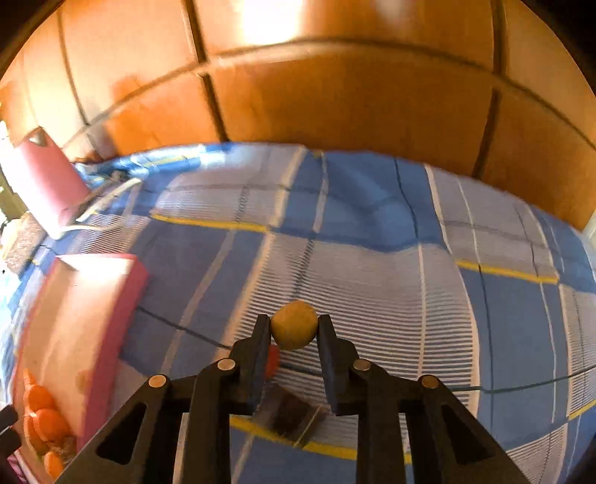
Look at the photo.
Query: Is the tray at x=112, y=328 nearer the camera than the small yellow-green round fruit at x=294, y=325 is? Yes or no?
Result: No.
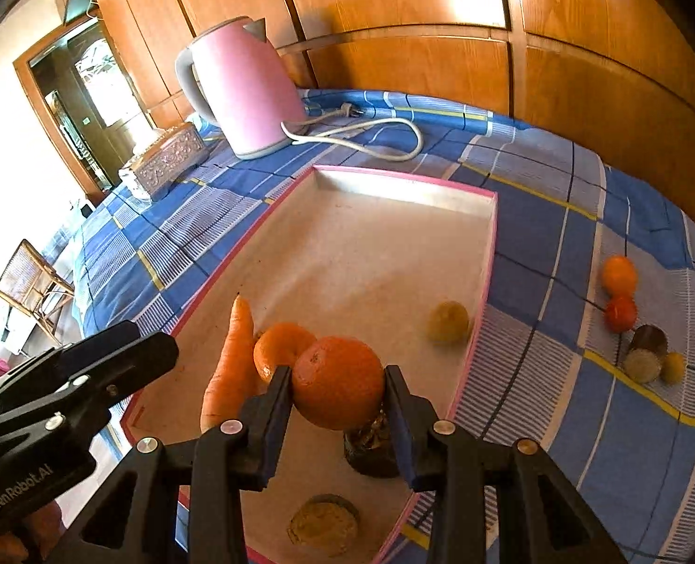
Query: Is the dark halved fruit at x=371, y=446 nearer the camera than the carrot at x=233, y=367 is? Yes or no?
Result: Yes.
